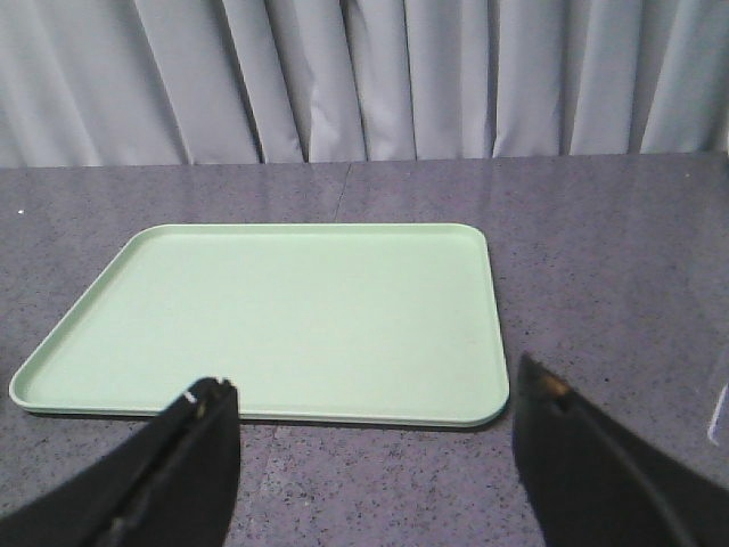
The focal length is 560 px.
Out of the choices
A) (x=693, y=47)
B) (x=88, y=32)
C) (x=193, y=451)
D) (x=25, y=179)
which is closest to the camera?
(x=193, y=451)

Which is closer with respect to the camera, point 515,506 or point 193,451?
point 193,451

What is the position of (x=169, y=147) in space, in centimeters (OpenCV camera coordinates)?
(-27.5, -16.2, 80.9)

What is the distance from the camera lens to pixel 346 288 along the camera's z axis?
0.519 m

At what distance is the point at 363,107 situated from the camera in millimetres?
759

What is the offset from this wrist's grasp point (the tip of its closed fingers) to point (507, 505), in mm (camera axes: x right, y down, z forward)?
(84, 114, 220)

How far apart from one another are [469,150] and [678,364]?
16.93 inches

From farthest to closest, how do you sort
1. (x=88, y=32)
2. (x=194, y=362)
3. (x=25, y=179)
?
1. (x=25, y=179)
2. (x=88, y=32)
3. (x=194, y=362)

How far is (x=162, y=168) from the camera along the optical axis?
81.2 cm

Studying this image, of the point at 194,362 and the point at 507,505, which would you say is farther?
the point at 194,362

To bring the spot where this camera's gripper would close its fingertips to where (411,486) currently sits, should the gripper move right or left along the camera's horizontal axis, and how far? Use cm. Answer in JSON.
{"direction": "right", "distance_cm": 2.9}

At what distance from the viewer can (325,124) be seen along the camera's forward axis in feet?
2.514

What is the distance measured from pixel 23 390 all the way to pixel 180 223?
0.270 meters

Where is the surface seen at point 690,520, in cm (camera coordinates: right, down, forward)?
(3.7, 2.9, 6.3)

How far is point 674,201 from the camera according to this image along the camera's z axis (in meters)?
0.632

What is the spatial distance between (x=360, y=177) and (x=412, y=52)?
0.549ft

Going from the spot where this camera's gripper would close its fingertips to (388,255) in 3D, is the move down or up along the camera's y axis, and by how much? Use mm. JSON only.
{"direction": "up", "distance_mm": 36}

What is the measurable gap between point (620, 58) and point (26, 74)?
2.543ft

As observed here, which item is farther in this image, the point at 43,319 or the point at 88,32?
the point at 88,32

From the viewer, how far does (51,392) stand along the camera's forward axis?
0.437 meters

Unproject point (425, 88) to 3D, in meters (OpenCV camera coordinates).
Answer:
(0.083, -0.222, 0.728)

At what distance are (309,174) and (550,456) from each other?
0.687 metres

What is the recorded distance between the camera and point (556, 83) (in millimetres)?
709

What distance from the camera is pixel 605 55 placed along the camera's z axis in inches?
26.90

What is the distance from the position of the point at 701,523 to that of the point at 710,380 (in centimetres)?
40.9

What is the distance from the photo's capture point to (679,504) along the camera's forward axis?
0.067 metres

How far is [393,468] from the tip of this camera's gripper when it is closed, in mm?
267
